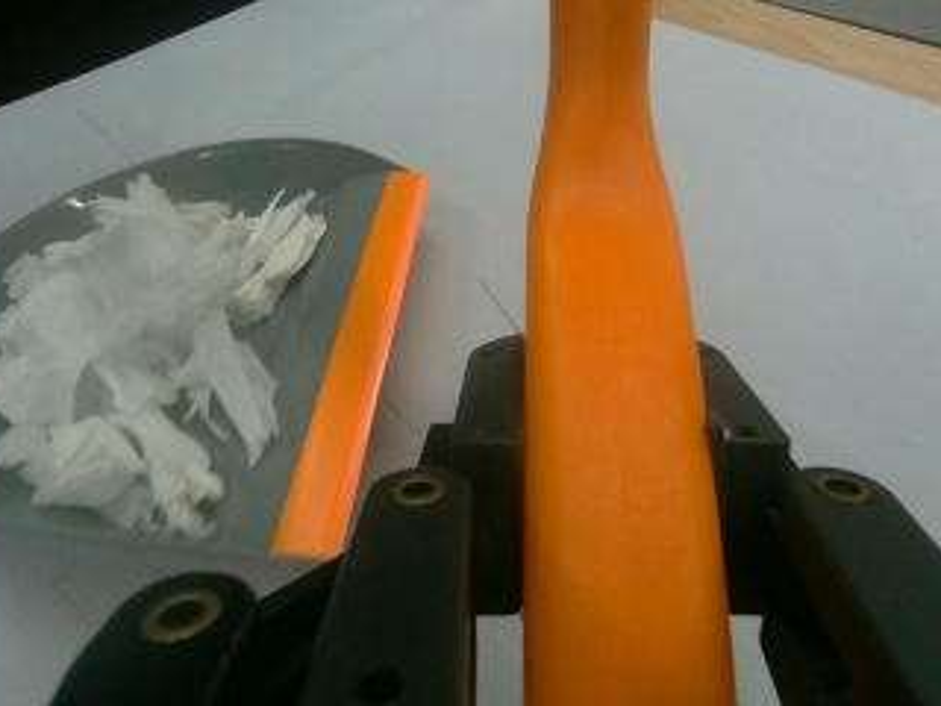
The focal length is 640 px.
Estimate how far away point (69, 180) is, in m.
0.347
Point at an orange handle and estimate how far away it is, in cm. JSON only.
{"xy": [627, 625], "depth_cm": 6.8}
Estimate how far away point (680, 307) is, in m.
0.087
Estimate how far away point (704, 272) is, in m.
0.262
